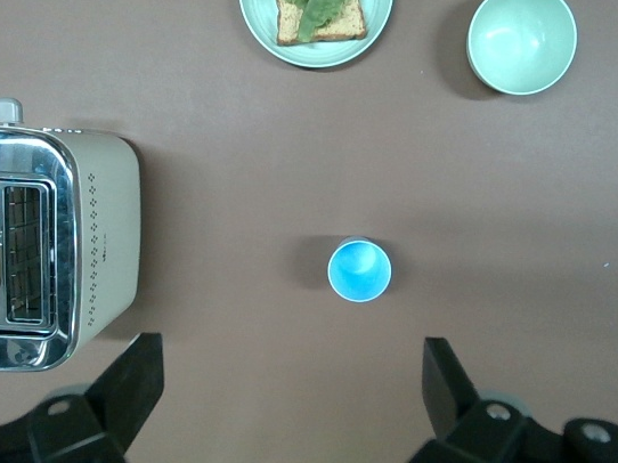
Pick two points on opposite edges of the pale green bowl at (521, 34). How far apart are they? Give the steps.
Actual size ≈ 13.2 cm
Opposite edges: (468, 38), (576, 38)
Size in pixels = 576 − 468 = 108 px
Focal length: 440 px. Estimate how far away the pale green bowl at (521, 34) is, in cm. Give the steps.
Depth = focal length × actual size / size in pixels = 440 × 13.2 / 108 = 53.8 cm
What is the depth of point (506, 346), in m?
0.640
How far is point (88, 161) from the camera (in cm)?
46.7
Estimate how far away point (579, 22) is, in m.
0.593
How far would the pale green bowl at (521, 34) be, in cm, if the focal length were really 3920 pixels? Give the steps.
Depth = focal length × actual size / size in pixels = 3920 × 13.2 / 108 = 479.1 cm
